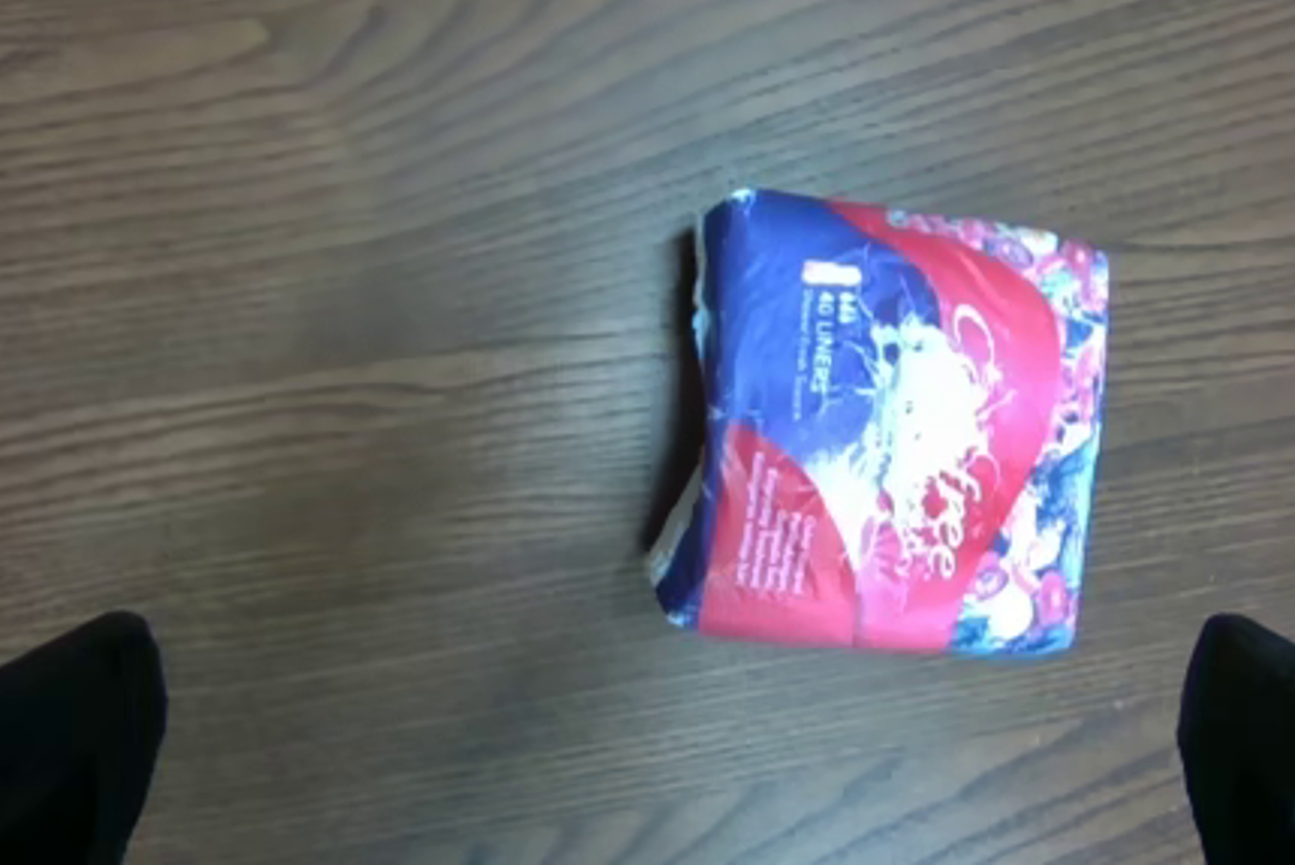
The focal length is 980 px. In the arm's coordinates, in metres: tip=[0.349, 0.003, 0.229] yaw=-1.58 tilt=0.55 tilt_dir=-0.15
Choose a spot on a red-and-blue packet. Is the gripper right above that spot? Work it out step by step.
Red-and-blue packet: pixel (880, 516)
Going straight down, the gripper lands at: (594, 484)
Gap right in the picture ≈ 0.081 m
Gap up in the picture ≈ -0.004 m
Picture right, in the arm's axes = (cos(yaw), sin(yaw)) = (cos(-1.58), sin(-1.58)) = (-0.009, -1.000)
Picture up, in the arm's axes = (-sin(yaw), cos(yaw)) = (1.000, -0.009)
Move = gap right × picture right + gap up × picture up = 0.081 × (-0.009, -1.000) + (-0.004) × (1.000, -0.009) = (-0.005, -0.081) m
New position = tip + move = (0.349, 0.003) + (-0.005, -0.081) = (0.344, -0.078) m
Distance to move = √((-0.005)² + (-0.081)²) = 0.081 m
Lined up (within 0.02 m)? 0.081 ≥ 0.02, so no
